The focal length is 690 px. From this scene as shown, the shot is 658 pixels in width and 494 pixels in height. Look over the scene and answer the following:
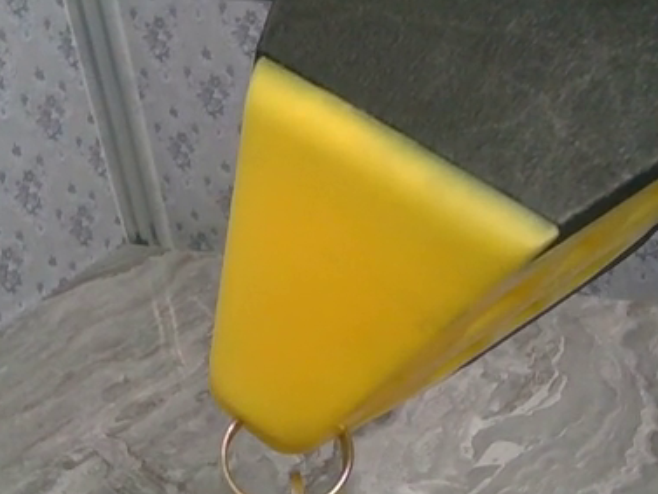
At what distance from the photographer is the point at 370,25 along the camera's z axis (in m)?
0.06

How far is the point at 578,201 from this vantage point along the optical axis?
2.25 inches

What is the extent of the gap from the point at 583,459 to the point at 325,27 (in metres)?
0.44

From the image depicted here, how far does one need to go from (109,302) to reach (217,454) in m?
0.28

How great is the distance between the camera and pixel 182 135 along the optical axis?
819mm

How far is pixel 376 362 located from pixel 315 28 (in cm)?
3.1

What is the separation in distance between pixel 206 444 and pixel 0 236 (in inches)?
14.92

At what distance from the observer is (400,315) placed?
6.3cm

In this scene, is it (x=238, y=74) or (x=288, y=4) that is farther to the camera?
(x=238, y=74)

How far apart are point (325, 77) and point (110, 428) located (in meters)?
0.50

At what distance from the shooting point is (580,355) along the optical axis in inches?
21.23

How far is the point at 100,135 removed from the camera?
2.739 feet

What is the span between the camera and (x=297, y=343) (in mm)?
70

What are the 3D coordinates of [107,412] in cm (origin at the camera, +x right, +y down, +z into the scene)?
(-17.4, 13.0, 52.6)

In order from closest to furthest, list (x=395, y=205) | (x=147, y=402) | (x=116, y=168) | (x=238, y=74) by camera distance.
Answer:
(x=395, y=205) < (x=147, y=402) < (x=238, y=74) < (x=116, y=168)

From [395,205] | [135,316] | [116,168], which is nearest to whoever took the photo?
[395,205]

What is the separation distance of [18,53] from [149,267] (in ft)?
0.85

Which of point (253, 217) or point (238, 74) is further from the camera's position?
point (238, 74)

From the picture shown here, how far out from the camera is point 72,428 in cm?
51.1

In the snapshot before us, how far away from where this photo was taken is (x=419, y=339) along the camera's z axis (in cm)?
6.3

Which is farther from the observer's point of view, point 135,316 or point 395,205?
point 135,316

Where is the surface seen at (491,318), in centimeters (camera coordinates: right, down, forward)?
(1.7, 0.8, 7.2)

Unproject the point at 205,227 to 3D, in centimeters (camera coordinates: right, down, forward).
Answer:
(-15.7, -2.3, 86.9)
